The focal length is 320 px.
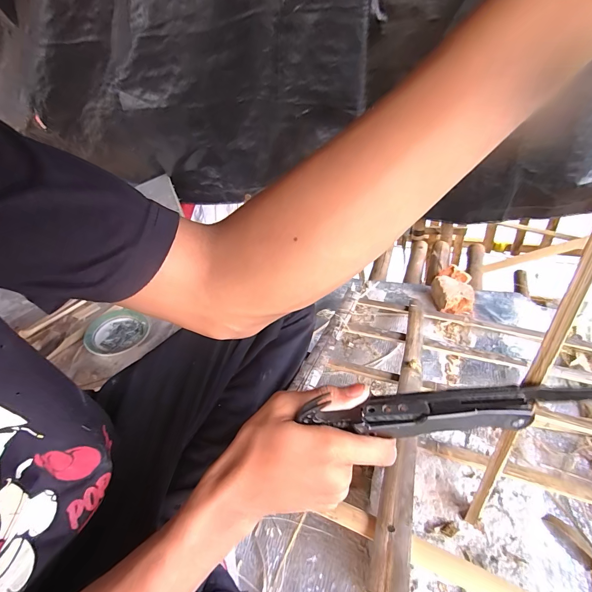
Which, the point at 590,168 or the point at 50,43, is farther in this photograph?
the point at 50,43

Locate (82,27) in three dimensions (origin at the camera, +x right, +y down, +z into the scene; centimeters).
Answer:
(-61.0, -75.0, 95.3)

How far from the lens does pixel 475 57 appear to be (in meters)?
0.143

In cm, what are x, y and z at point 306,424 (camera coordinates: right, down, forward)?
(0.6, 9.6, 22.7)

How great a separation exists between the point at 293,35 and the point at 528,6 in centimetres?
89.9

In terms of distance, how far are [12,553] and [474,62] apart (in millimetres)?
435

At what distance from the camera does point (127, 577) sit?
0.196m

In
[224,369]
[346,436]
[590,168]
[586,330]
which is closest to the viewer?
[346,436]

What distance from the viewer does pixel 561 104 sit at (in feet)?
2.376

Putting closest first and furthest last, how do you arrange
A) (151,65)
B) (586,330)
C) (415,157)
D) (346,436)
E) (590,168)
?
(415,157), (346,436), (586,330), (590,168), (151,65)

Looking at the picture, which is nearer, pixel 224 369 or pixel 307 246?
pixel 307 246

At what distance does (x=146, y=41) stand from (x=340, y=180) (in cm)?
106.4

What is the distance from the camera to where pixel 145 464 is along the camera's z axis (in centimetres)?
33.9

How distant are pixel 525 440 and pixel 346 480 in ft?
1.209

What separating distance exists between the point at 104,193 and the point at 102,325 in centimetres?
62.3

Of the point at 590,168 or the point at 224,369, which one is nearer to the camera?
the point at 224,369

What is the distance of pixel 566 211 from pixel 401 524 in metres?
1.014

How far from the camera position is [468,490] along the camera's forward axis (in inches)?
12.72

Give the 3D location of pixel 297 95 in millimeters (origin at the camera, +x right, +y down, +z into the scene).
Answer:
(-3, -542, 948)

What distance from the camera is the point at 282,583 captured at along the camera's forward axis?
1.099 ft

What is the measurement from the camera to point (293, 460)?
0.213 m

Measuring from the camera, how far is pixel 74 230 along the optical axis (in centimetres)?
17.1

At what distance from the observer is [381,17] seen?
82.6 cm
